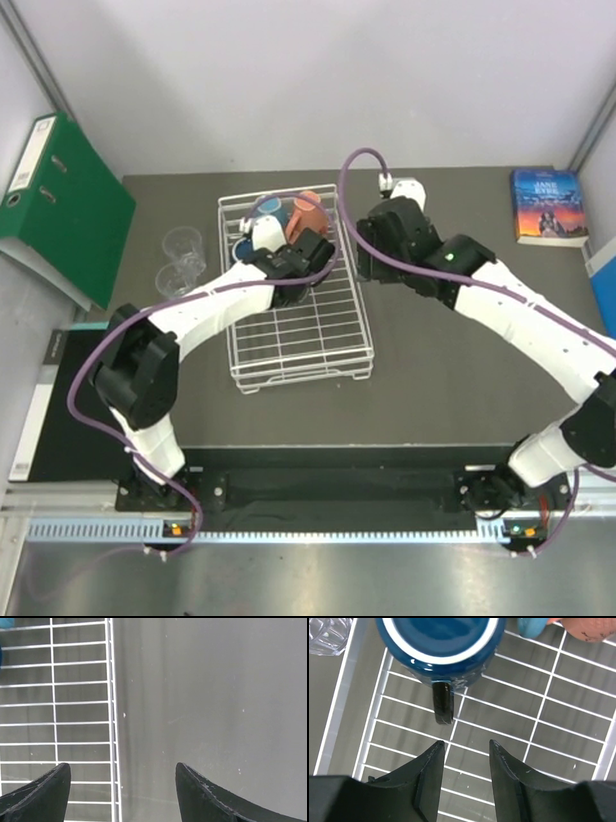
- Would the gripper have to move left or right to meet the rack @ <113, 708>?
(A) right
(B) left
- B
